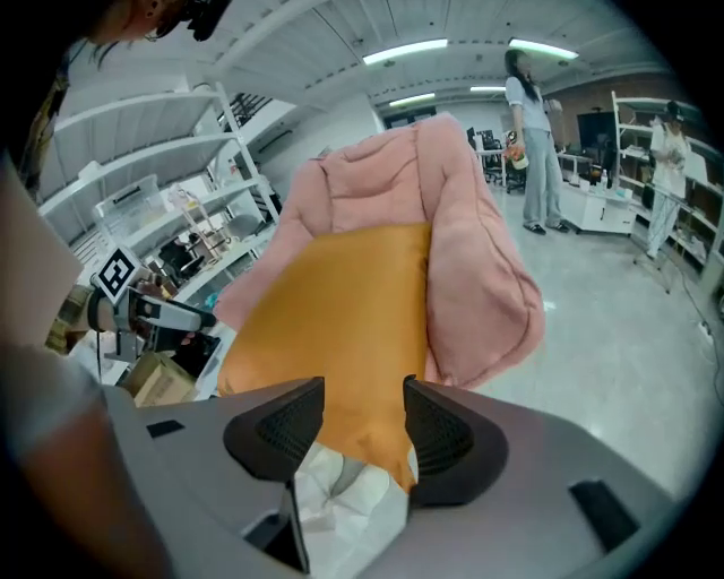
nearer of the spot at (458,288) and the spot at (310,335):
spot at (458,288)
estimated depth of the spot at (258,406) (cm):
5.6
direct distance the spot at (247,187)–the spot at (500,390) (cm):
186.1
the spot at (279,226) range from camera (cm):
54.8
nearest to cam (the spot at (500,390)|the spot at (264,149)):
spot at (500,390)
